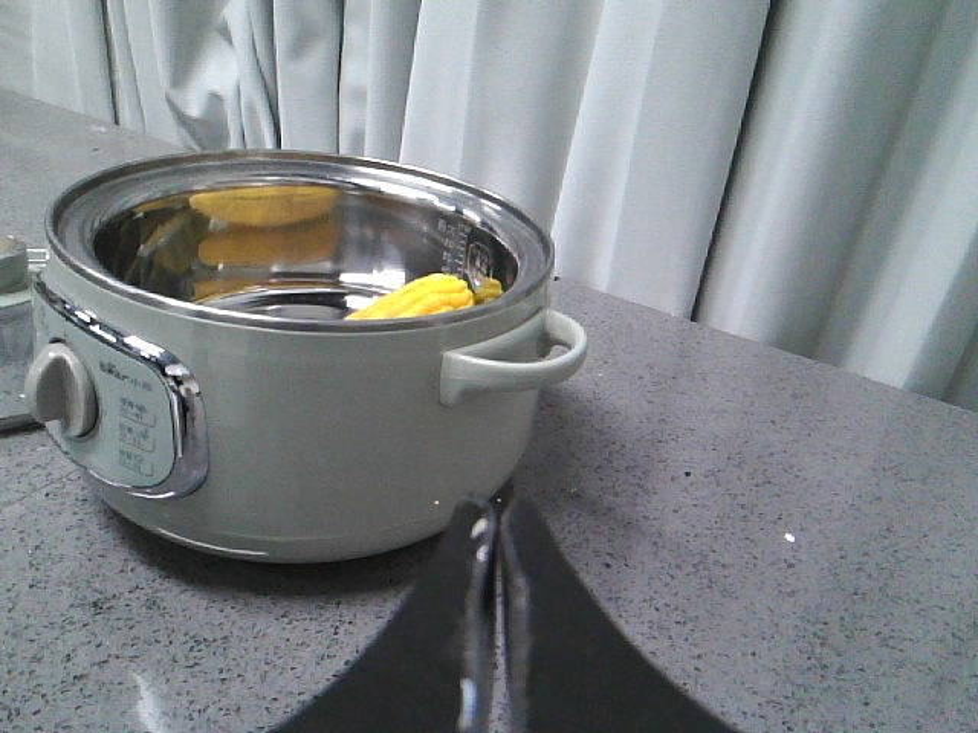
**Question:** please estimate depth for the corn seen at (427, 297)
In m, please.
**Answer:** Approximately 0.413 metres.

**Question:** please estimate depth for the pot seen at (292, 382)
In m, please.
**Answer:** Approximately 0.285 metres.

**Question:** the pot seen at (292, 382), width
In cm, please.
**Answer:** Approximately 22.5 centimetres.

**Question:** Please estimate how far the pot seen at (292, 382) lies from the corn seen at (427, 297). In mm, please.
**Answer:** Approximately 140 millimetres.

